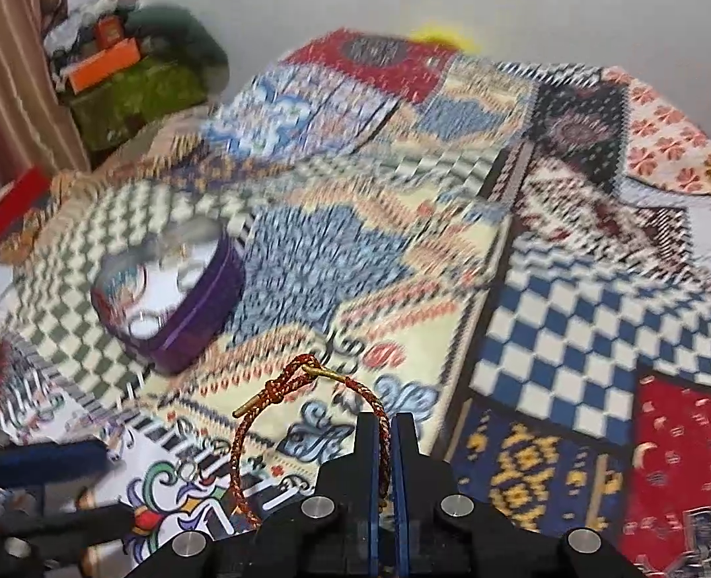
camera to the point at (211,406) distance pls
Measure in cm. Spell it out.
Sixteen centimetres
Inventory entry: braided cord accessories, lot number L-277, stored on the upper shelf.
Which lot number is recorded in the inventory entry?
L-277
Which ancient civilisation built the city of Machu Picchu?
The Inca civilisation
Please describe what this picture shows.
A black gripper holds a braided cord loop above a colourful patchwork-patterned cover, on which an open purple container rests, with some blurred items in the background.
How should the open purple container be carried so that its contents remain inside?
Upright and level
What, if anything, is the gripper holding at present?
A red and gold braided cord loop
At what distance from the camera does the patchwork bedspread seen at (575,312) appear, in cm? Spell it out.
Nineteen centimetres
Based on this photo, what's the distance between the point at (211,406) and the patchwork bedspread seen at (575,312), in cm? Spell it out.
Eighteen centimetres
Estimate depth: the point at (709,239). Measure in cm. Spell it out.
Thirty-one centimetres
